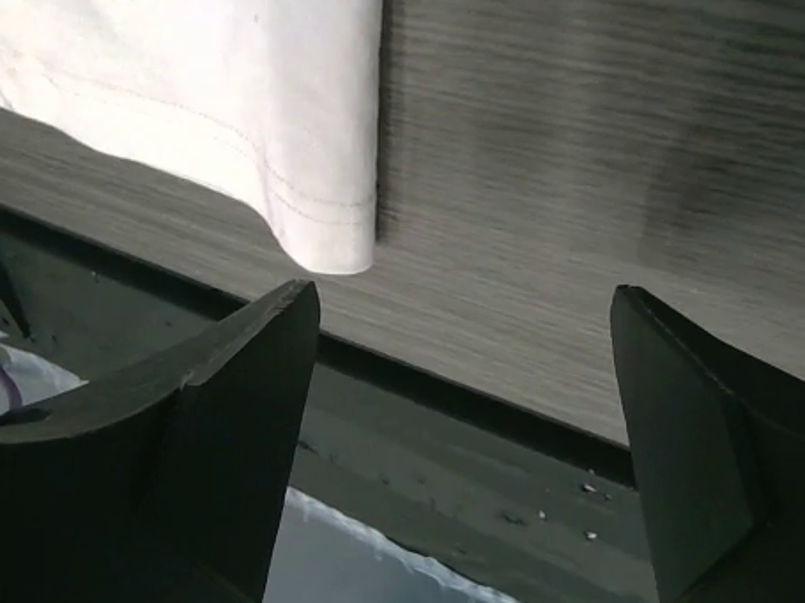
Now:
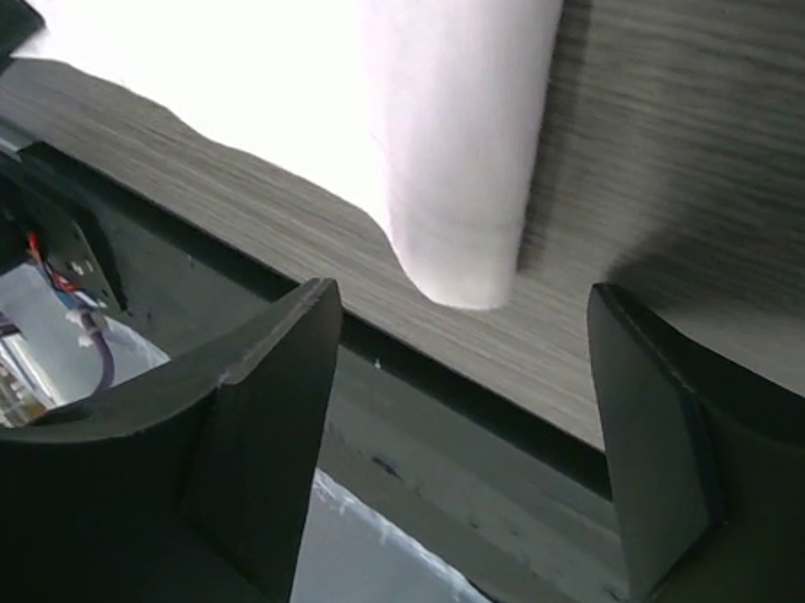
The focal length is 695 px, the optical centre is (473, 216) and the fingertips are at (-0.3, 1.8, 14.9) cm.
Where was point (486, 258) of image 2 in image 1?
[348, 231]
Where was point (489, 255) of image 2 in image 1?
[350, 228]
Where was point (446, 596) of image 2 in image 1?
[369, 557]
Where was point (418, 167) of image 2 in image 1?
[285, 161]
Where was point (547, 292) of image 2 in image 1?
[411, 258]
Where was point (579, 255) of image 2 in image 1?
[433, 224]
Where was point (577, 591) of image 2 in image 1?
[475, 520]
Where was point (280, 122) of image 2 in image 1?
[173, 137]
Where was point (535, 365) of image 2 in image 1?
[415, 324]
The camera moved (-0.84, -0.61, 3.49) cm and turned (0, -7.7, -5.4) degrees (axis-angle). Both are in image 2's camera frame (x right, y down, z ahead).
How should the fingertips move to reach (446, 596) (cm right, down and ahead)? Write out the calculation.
Match in image 1: (369, 557)
Lens distortion: small
With the camera's turn undone = (369, 557) rotated by (0, 7.7, 5.4) degrees = (432, 545)
Disparity in y = 545 - 596 = -51 px
Pixels from centre = 545 - 216 = 329 px
Depth = (focal length * move down - pixels from centre * move ahead) / disparity = (695 * (-0.61) - 329 * 3.49) / (-51) = (-423.95 - 1148.21) / (-51) = -1572.16 / (-51) = 30.8 cm
Right of the camera ~ -1.2 cm
Down from the camera ~ 17.0 cm
From the fingertips = (right, down, depth) - fingertips = (-1.2, 17.0, 30.8) - (-0.3, 1.8, 14.9) = (-0.9, 15.2, 15.9) cm
Is that point where the fingertips would close? no
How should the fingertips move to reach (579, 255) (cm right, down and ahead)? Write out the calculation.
Match in image 1: (433, 224)
Lens distortion: small
With the camera's turn undone = (433, 224) rotated by (0, 7.7, 5.4) degrees = (526, 225)
Disparity in x = 526 - 579 = -53 px
Pixels from centre = 526 - 473 = 53 px
Depth = (focal length * move right - pixels from centre * move ahead) / disparity = (695 * (-0.84) - 53 * 3.49) / (-53) = (-583.8 - 184.97) / (-53) = -768.77 / (-53) = 14.5 cm
Right of the camera = (x - centre x) * depth / focal length = (579 - 473) * 14.5 / 695 = 2.2 cm
Down from the camera = (y - centre y) * depth / focal length = (255 - 216) * 14.5 / 695 = 0.8 cm
From the fingertips = (right, down, depth) - fingertips = (2.2, 0.8, 14.5) - (-0.3, 1.8, 14.9) = (2.5, -1.0, -0.4) cm
Is that point where the fingertips would close? maybe
